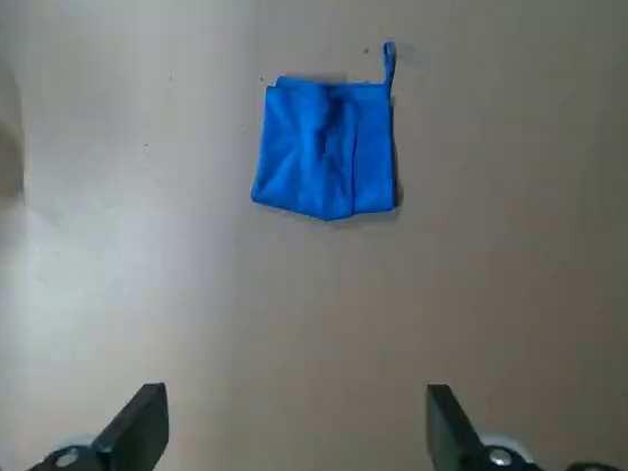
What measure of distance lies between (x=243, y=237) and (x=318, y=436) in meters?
0.29

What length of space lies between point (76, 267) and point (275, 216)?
0.844ft

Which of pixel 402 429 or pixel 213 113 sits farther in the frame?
pixel 402 429

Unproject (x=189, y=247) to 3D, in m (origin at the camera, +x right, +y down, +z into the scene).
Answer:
(-0.152, 0.015, 0.539)

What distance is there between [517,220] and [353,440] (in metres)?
0.36

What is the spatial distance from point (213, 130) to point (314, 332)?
0.901ft

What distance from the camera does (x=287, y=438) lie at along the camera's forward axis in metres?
0.59

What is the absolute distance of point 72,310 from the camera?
558 mm

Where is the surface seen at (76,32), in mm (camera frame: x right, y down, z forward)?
(-267, -228, 494)

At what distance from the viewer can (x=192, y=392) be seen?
576 mm

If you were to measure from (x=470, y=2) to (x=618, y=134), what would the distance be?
230 mm

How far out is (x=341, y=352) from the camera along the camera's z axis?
0.56 m

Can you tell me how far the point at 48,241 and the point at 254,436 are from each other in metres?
0.36

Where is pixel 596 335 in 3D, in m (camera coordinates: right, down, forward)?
(0.360, 0.128, 0.546)

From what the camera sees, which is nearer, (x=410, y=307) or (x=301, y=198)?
(x=301, y=198)

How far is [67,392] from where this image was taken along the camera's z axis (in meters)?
0.58

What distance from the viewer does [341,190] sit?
0.50m

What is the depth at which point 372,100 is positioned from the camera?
1.624 feet

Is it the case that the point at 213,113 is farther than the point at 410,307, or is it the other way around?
the point at 410,307

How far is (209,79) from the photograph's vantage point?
500 millimetres

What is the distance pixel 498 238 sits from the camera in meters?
0.53
